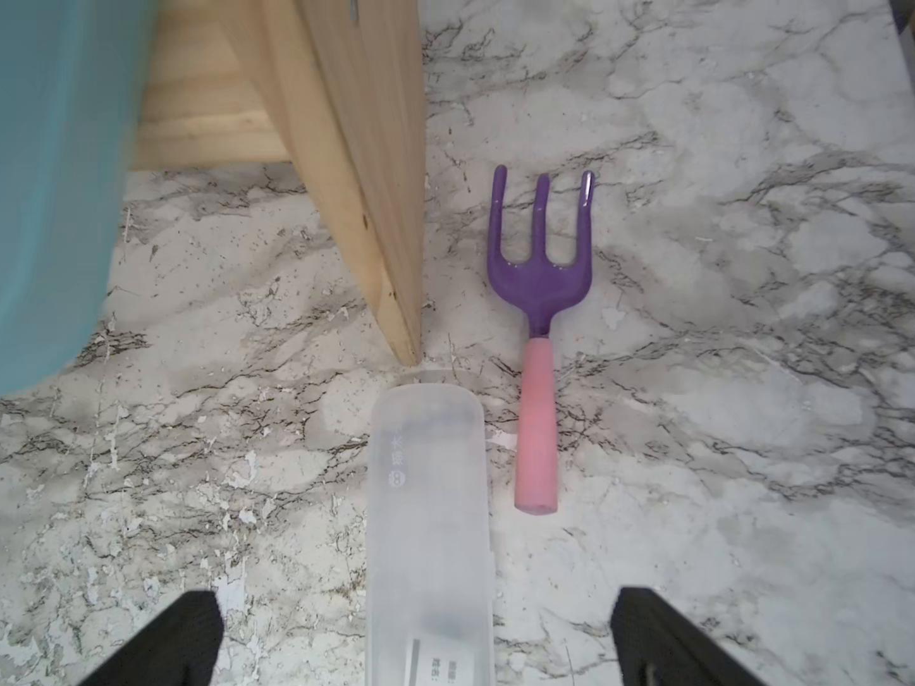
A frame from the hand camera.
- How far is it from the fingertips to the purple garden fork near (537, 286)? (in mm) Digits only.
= 238
